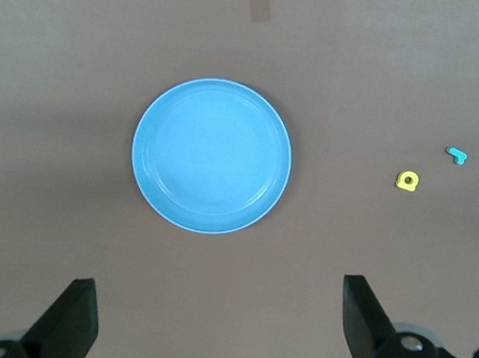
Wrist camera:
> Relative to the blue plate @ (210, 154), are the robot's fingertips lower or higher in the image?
lower
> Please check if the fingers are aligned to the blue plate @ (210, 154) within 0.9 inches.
nope
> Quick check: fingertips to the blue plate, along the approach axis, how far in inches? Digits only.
14.8
